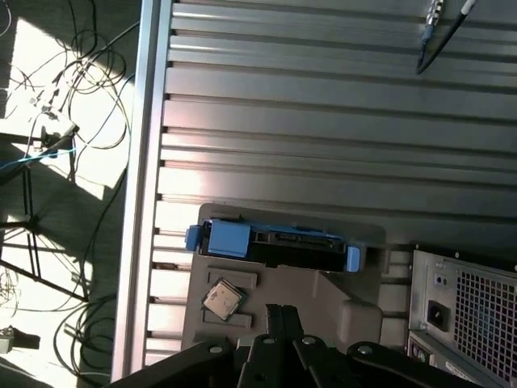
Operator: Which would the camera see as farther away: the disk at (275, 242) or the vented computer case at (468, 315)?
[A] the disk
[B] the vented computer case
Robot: B
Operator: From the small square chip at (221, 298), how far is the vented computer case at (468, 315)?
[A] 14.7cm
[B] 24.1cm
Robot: B
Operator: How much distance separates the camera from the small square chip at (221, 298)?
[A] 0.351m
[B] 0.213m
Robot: A
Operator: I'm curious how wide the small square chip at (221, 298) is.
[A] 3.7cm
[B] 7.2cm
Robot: A
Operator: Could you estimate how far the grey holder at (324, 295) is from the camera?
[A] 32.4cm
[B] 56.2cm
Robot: A
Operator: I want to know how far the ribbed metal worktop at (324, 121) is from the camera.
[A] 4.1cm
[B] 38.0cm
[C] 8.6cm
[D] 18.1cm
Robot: B
